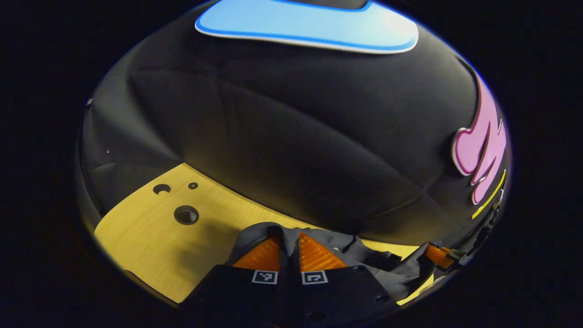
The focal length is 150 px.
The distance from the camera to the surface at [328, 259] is 8 cm.
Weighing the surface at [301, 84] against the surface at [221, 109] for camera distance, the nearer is the surface at [301, 84].
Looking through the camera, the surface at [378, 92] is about 10 cm away.
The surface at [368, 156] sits 15 cm from the camera.
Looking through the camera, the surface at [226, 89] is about 13 cm away.
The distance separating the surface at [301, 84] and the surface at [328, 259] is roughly 16 cm.
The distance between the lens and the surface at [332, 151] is 15 cm.
